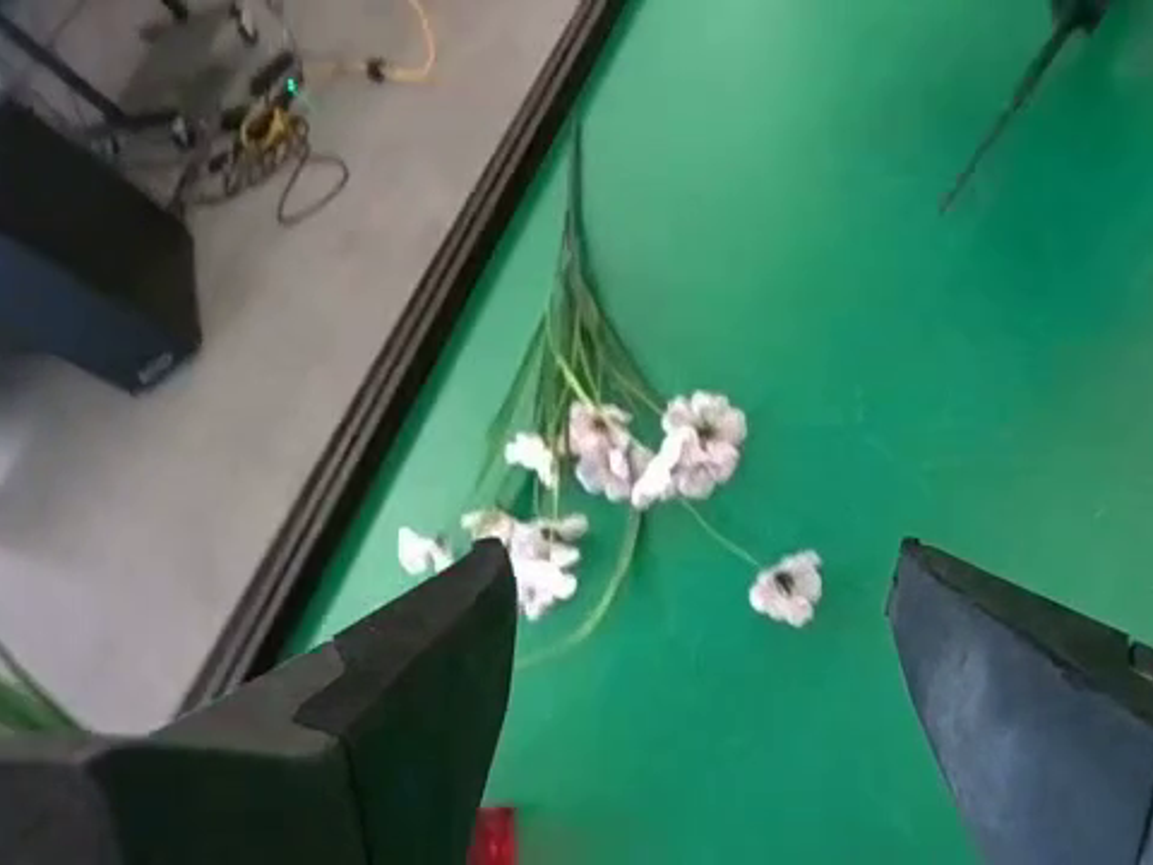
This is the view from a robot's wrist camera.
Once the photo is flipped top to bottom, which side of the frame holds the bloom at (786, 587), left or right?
right
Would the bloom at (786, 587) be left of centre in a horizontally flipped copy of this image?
yes
